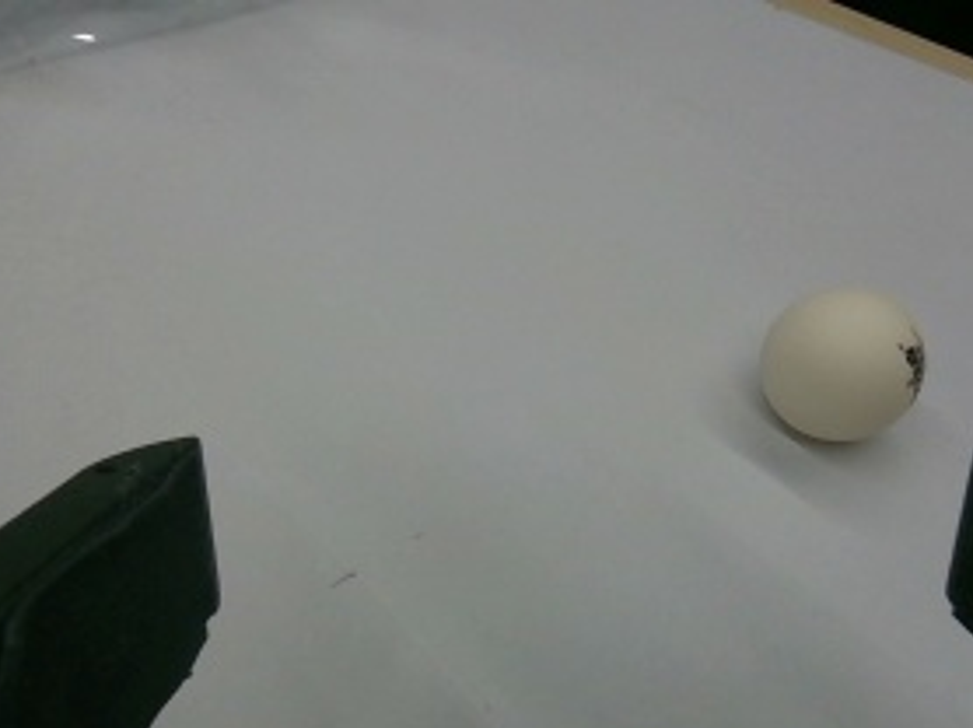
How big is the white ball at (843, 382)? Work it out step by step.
Actual size ≈ 3.6 cm
Endpoints: (843, 292), (843, 439)
Size in pixels = 439 - 292 = 147 px
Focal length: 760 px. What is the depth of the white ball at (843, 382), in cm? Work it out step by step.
Depth = focal length × actual size / size in pixels = 760 × 3.6 / 147 = 18.6 cm
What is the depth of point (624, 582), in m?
0.17
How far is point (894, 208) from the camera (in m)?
0.28
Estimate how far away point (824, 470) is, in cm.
19.7
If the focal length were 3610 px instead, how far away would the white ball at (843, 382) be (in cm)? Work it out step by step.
Depth = focal length × actual size / size in pixels = 3610 × 3.6 / 147 = 88.4 cm
